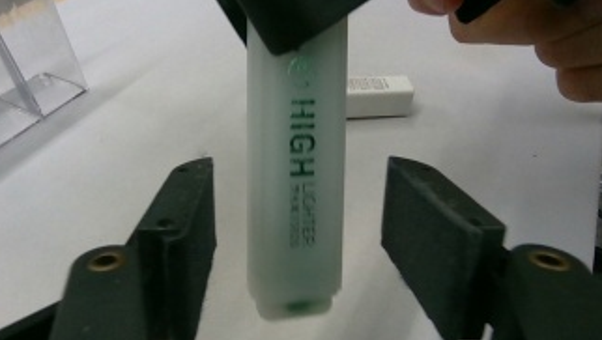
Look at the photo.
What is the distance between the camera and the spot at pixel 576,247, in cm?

Around 19 cm.

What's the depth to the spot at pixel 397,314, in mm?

It's 169 mm away.

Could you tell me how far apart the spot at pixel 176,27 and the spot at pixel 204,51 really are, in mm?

Around 61 mm.

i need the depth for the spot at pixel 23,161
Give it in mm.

About 235 mm.

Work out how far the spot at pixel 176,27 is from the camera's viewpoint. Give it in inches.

Around 14 in.

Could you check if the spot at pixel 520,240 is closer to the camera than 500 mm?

yes

